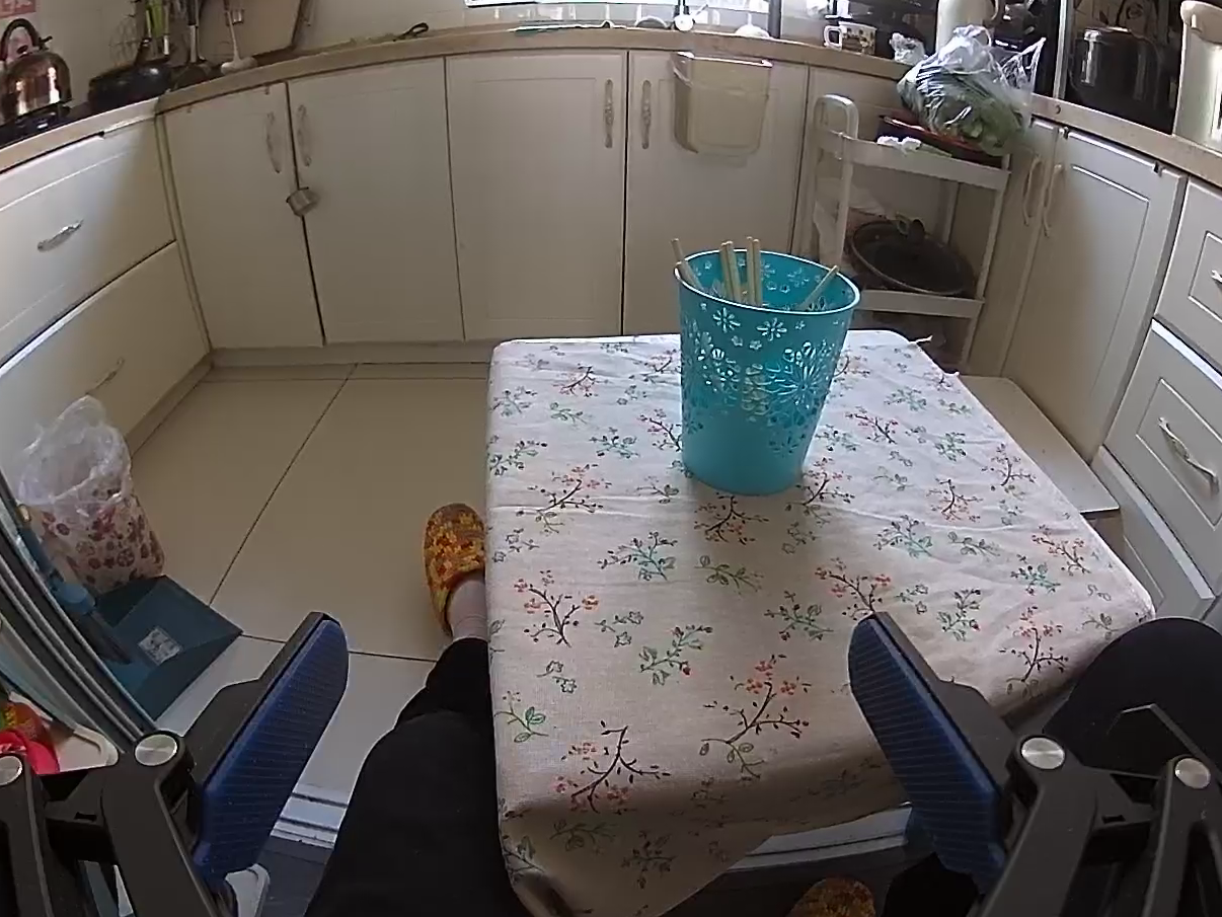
For this image, determine the depth of the turquoise basket. Reply in plain English.
From the viewpoint of this photo, the turquoise basket is 417 millimetres away.

How distant is the turquoise basket at column 762, row 382 from the small table at column 804, row 596? Reply in plain English.
Measured in 3D, the distance from the small table to the turquoise basket is 148 millimetres.

Wider than 60 millimetres? I mean the turquoise basket.
Yep.

Let me know the depth of the small table. Reply in plain English.
The range from the camera to the small table is 392 millimetres.

